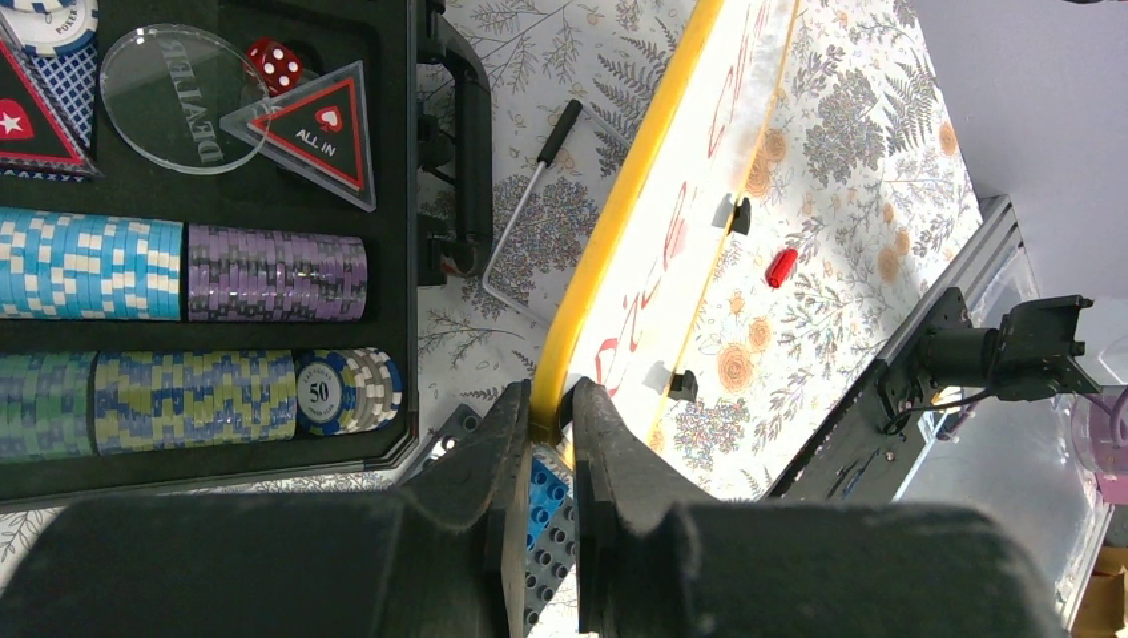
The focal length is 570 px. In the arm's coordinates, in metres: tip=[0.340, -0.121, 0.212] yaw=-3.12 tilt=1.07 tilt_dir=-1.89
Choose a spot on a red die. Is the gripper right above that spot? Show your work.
Red die: at (276, 60)
Going straight down, the gripper lands at: (404, 389)
Gap right in the picture ~ -0.063 m
Gap up in the picture ~ 0.143 m
Picture right, in the arm's axes = (cos(yaw), sin(yaw)) = (cos(-3.12), sin(-3.12)) = (-1.000, -0.022)
Picture up, in the arm's axes = (-sin(yaw), cos(yaw)) = (0.022, -1.000)
Move = gap right * picture right + gap up * picture up = -0.063 * (-1.000, -0.022) + 0.143 * (0.022, -1.000) = (0.066, -0.142) m
Goal = tip + move = (0.340, -0.121) + (0.066, -0.142) = (0.406, -0.263) m
Distance to move = sqrt(0.066**2 + (-0.142)**2) = 0.157 m
Lined up (within 0.02 m)? 0.157 >= 0.02, so no
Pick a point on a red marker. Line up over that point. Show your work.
Red marker: at (785, 262)
Going straight down, the gripper lands at: (404, 389)
Gap right in the picture ~ 0.345 m
Gap up in the picture ~ 0.110 m
Picture right, in the arm's axes = (cos(yaw), sin(yaw)) = (cos(-3.12), sin(-3.12)) = (-1.000, -0.022)
Picture up, in the arm's axes = (-sin(yaw), cos(yaw)) = (0.022, -1.000)
Move = gap right * picture right + gap up * picture up = 0.345 * (-1.000, -0.022) + 0.110 * (0.022, -1.000) = (-0.343, -0.118) m
Goal = tip + move = (0.340, -0.121) + (-0.343, -0.118) = (-0.003, -0.239) m
Distance to move = sqrt((-0.343)**2 + (-0.118)**2) = 0.363 m
Lined up before moving (within 0.02 m)? 0.363 >= 0.02, so no
